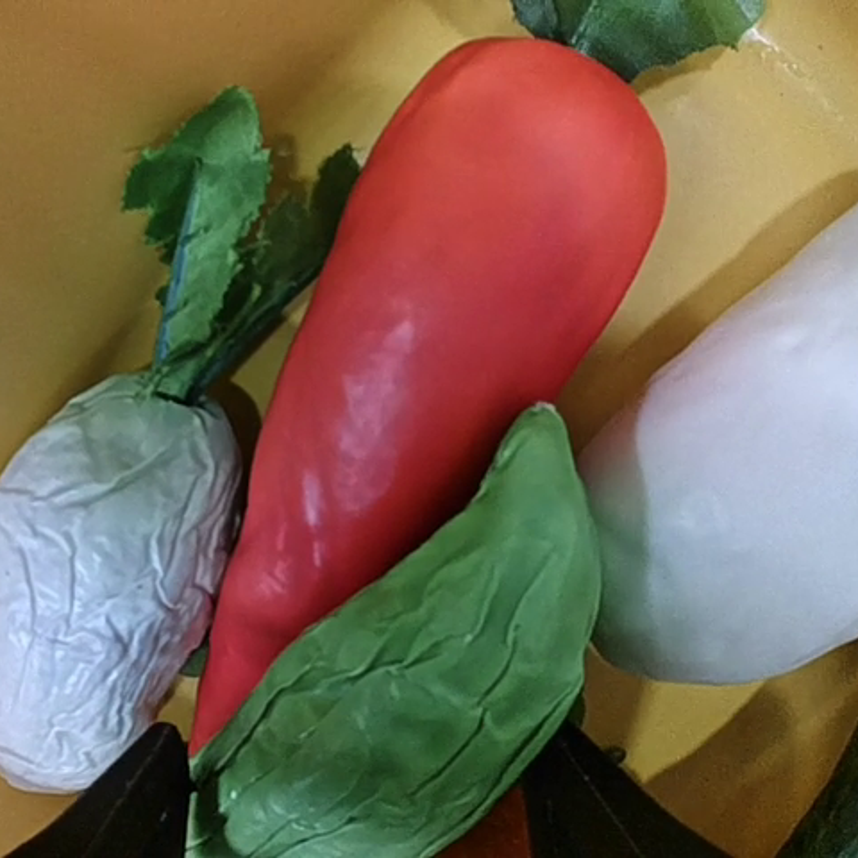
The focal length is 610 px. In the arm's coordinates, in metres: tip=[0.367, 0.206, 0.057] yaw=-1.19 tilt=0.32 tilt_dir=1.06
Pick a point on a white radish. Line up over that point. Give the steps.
White radish: pixel (746, 483)
Going straight down, the gripper lands at: (353, 749)
Offset right in the picture ≈ 0.054 m
Offset up in the picture ≈ 0.051 m
Picture right, in the arm's axes = (cos(yaw), sin(yaw)) = (cos(-1.19), sin(-1.19)) = (0.372, -0.928)
Picture up, in the arm's axes = (-sin(yaw), cos(yaw)) = (0.928, 0.372)
Move = offset right * picture right + offset up * picture up = 0.054 * (0.372, -0.928) + 0.051 * (0.928, 0.372) = (0.067, -0.031) m
New position = tip + move = (0.367, 0.206) + (0.067, -0.031) = (0.434, 0.175) m
Length of the move = sqrt(0.067^2 + (-0.031)^2) = 0.074 m
Already lined up (within 0.02 m)? 0.074 >= 0.02, so no
